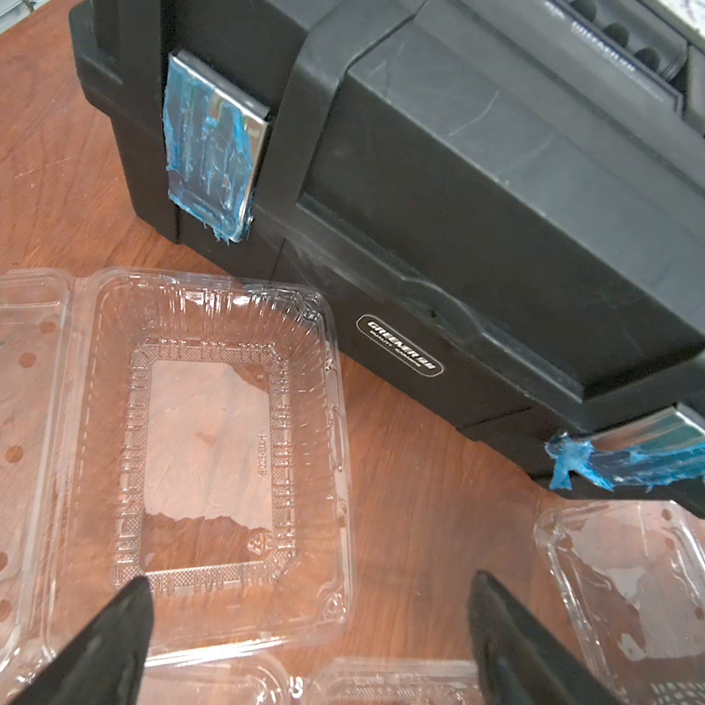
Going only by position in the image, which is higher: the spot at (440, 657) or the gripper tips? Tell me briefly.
In the image, the gripper tips appear higher than the spot at (440, 657).
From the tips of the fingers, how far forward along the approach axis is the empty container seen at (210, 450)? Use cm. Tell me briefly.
About 12.7 cm, forward only.
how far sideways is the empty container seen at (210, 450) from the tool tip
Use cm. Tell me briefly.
Best guess: 6.5 cm to the left.
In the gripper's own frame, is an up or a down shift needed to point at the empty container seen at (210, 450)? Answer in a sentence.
Shift down.
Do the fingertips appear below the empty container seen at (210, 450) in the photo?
Yes.
